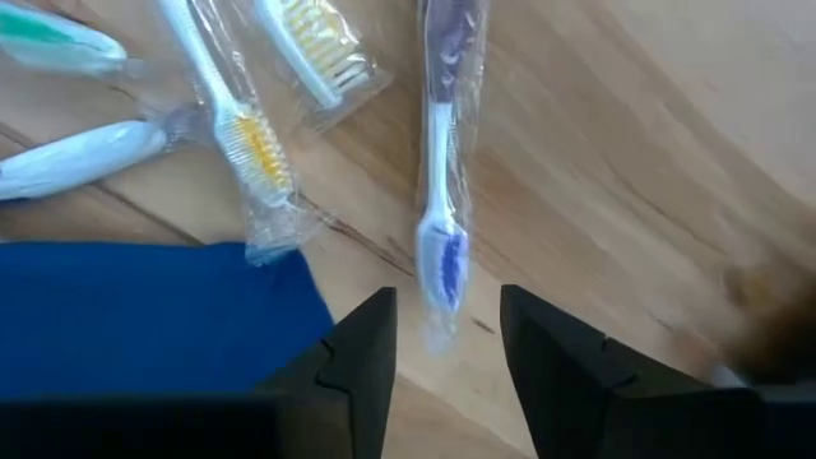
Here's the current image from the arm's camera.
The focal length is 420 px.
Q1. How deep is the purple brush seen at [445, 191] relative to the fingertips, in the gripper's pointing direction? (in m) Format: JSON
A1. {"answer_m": 0.025}

